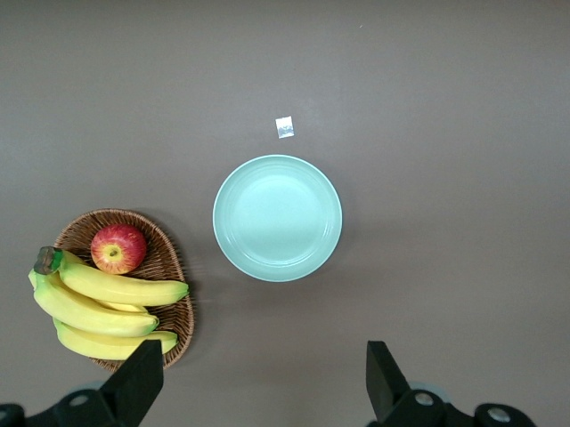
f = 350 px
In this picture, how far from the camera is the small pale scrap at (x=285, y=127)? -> ~53.3 centimeters
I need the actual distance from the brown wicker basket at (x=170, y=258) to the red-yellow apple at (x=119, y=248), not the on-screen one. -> ~7.7 centimeters
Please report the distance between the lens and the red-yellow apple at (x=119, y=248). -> ~49.7 centimeters
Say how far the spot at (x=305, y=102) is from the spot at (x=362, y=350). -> ~41.8 centimeters
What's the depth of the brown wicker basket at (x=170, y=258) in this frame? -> ~54.5 centimeters
